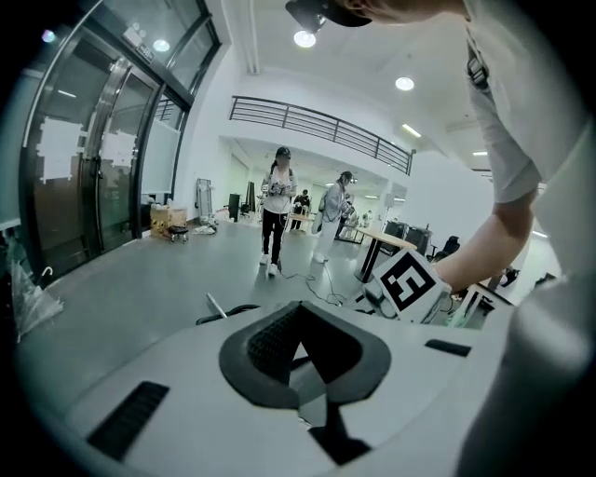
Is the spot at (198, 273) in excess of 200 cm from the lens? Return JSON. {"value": false}
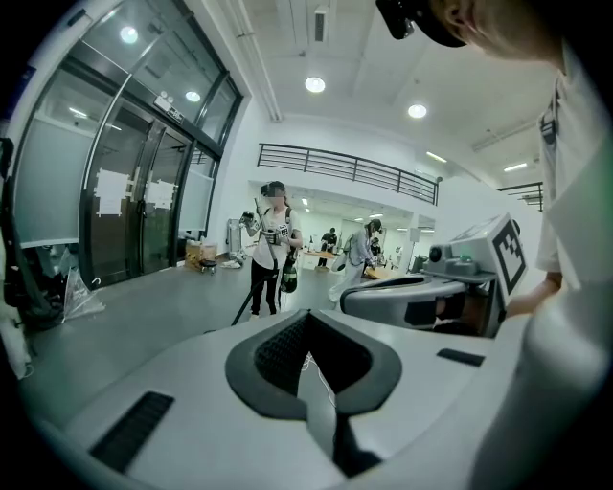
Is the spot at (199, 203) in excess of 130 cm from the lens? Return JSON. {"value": true}
